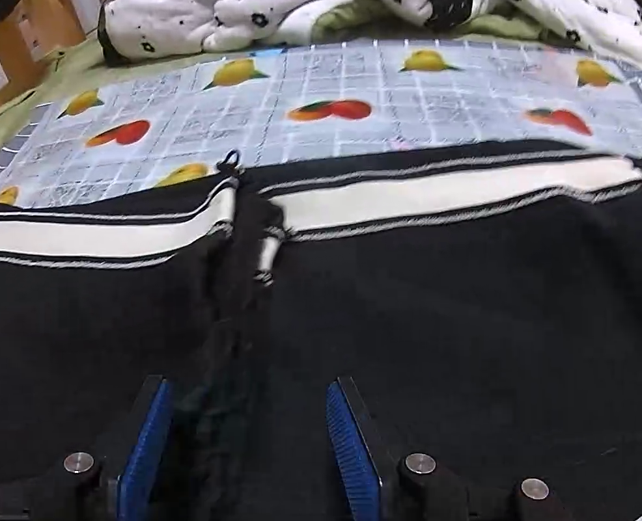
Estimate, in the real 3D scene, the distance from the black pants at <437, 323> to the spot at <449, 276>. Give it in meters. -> 0.031
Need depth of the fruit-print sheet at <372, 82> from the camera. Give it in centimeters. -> 42.1
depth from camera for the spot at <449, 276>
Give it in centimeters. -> 21.2
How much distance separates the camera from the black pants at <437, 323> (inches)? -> 7.6
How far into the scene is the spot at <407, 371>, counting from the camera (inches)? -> 7.0
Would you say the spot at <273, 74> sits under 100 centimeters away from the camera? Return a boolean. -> True
